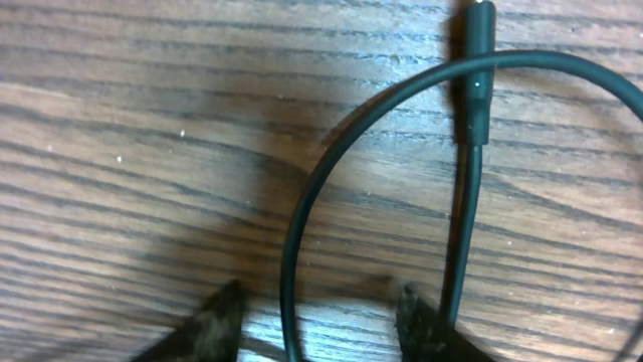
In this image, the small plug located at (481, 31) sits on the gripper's right.
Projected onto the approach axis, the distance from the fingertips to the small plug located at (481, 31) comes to two centimetres.
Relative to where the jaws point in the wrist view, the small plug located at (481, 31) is seven centimetres up.
